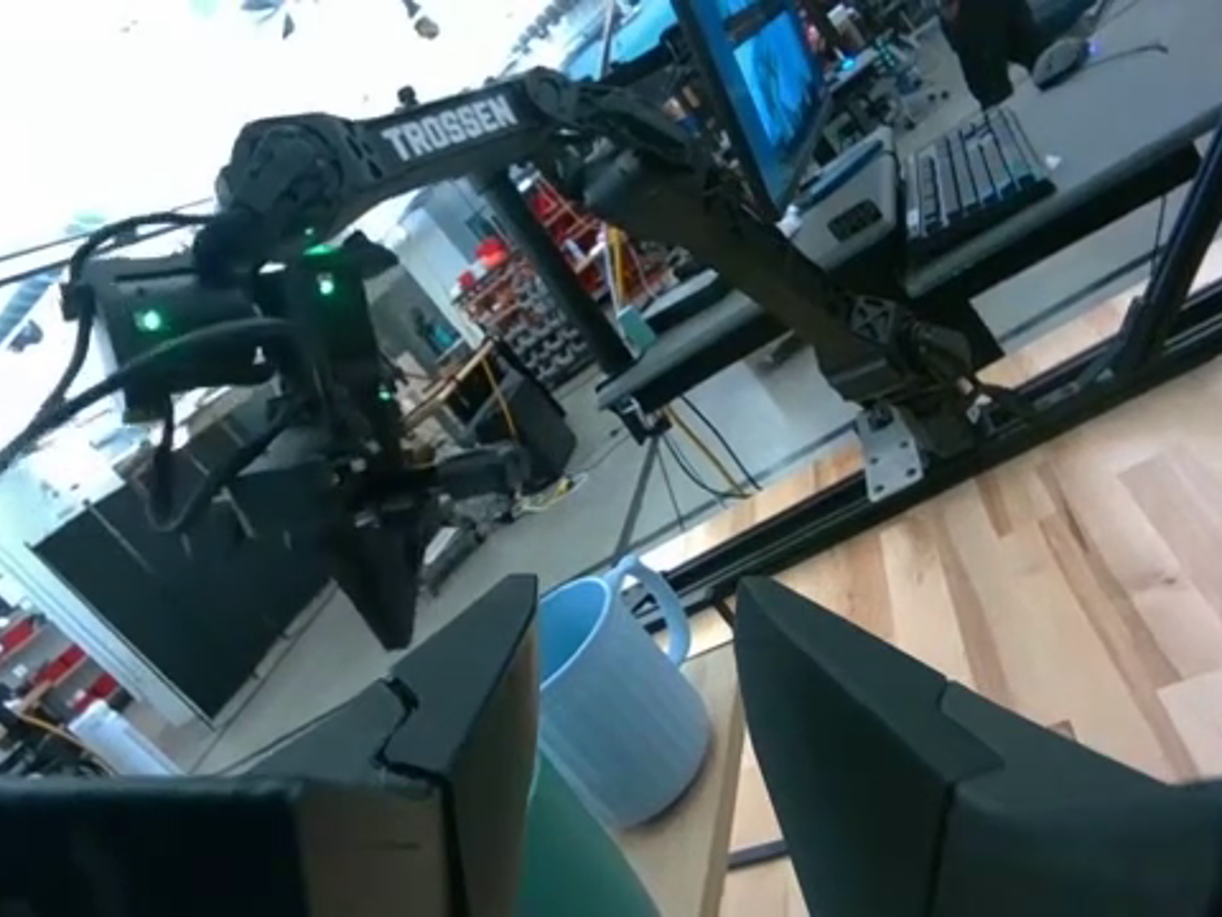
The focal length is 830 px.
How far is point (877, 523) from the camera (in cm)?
72.9
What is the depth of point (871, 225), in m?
1.003
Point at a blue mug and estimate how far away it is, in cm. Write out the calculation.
Position in the image: (622, 709)
Edge pixels: (591, 579), (643, 821)
Size in pixels = sqrt((643 - 591)^2 + (821 - 579)^2) = 248 px
True size ≈ 11.1 cm
Depth = focal length * true size / size in pixels = 830 * 11.1 / 248 = 37.1 cm
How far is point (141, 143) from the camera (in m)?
3.561
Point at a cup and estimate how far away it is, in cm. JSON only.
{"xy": [576, 877], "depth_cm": 26.4}
